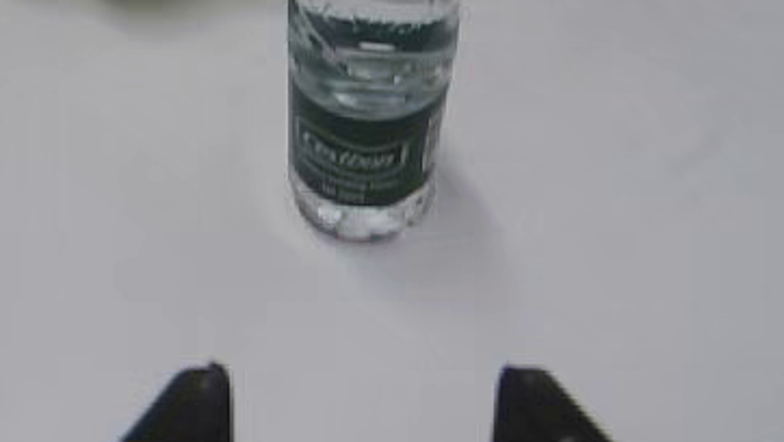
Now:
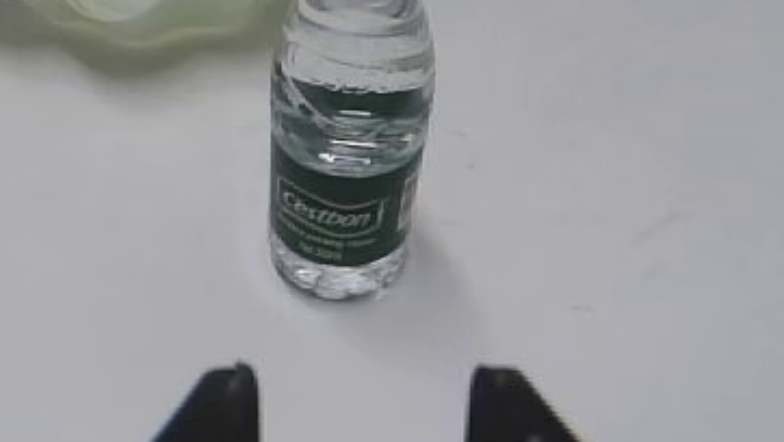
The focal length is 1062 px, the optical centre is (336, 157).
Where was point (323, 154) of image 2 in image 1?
[344, 97]
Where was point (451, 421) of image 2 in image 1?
[480, 362]
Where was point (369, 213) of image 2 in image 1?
[392, 154]
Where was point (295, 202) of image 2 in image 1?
[315, 144]
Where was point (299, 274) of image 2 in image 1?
[322, 213]
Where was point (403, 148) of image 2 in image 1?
[428, 85]
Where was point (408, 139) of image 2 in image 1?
[433, 75]
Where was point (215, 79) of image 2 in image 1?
[232, 1]
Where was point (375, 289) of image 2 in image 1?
[400, 228]
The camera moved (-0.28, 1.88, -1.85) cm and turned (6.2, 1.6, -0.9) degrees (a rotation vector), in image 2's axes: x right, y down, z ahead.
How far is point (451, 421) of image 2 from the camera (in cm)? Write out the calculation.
In image 1: (480, 362)
Lens distortion: small
Without the rotation = (480, 362) rotated by (-6.2, -1.6, 0.9) degrees = (449, 485)
Shift in y = 485 - 421 = 64 px
Pixels from centre = 485 - 157 = 328 px
Depth = (focal length · move down - pixels from centre · move ahead) / shift = (1062 · 1.88 - 328 · (-1.85)) / 64 = (1996.56 - (-606.8)) / 64 = 2603.36 / 64 = 40.7 cm
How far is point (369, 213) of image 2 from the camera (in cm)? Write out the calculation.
In image 1: (392, 154)
Lens distortion: small
Without the rotation = (392, 154) rotated by (-6.2, -1.6, 0.9) degrees = (362, 270)
Shift in y = 270 - 213 = 57 px
Pixels from centre = 270 - 157 = 113 px
Depth = (focal length · move down - pixels from centre · move ahead) / shift = (1062 · 1.88 - 113 · (-1.85)) / 57 = (1996.56 - (-209.05)) / 57 = 2205.61 / 57 = 38.7 cm
